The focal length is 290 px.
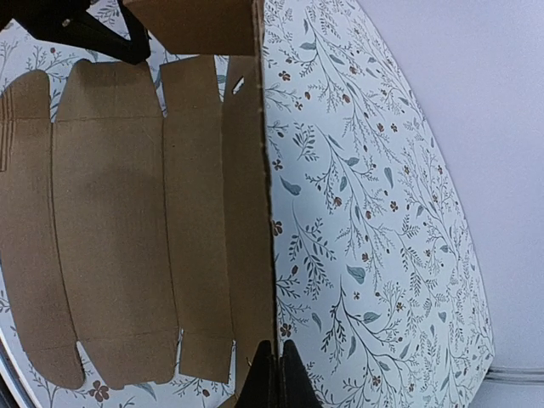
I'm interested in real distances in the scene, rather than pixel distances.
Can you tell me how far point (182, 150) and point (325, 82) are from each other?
26.6 cm

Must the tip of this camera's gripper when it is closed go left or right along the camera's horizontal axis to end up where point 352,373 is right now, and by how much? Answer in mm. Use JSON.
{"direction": "right", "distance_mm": 93}

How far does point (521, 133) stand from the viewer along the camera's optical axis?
1.227 feet

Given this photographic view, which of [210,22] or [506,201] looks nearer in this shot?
[210,22]

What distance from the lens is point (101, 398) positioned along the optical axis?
173 mm

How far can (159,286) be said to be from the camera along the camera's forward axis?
20.8 centimetres

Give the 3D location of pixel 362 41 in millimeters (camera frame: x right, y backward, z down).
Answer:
(170, -478, -308)

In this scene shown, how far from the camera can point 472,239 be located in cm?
51.4

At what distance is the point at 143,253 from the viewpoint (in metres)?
0.204

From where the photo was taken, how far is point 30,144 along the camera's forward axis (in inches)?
6.33

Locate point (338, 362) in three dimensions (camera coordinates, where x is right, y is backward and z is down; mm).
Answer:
(74, -290, 182)

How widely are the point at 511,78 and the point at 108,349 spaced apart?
2.174ft

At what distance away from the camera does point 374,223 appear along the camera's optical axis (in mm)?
365

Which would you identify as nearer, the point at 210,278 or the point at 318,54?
the point at 210,278

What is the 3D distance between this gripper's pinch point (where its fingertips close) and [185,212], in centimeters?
14.1

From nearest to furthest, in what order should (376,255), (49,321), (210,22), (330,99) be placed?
(210,22)
(49,321)
(376,255)
(330,99)

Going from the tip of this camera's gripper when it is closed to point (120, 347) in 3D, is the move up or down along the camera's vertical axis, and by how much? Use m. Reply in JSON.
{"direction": "down", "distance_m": 0.062}

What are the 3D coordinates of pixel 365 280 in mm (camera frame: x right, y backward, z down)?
(112, -334, 96)

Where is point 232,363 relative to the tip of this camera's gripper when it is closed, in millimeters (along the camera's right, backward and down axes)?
(-36, -125, 84)

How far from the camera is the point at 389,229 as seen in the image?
37.7 cm

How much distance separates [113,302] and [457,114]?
0.607m

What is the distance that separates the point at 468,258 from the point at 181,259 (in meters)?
0.549

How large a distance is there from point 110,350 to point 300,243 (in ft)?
0.691

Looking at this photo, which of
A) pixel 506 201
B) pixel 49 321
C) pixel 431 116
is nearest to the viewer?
pixel 49 321

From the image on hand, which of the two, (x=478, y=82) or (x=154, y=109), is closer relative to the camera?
(x=154, y=109)

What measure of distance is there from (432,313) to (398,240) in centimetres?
14.4

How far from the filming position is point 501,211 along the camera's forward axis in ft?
1.466
